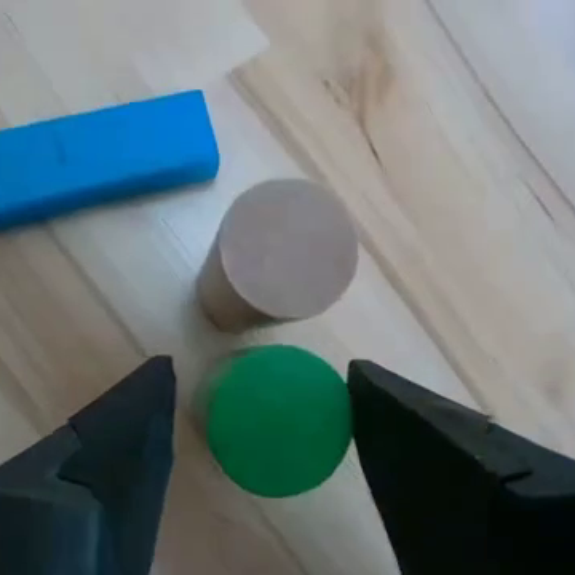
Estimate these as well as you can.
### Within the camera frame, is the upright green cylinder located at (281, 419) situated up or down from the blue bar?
Down.

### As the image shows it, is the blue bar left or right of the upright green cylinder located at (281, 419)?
Left.

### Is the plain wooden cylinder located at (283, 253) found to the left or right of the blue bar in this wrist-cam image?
Right.

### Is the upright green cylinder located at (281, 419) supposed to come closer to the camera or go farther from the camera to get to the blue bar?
Farther.

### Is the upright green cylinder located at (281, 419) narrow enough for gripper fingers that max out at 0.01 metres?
Nope.

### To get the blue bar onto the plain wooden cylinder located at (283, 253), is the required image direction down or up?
Down.

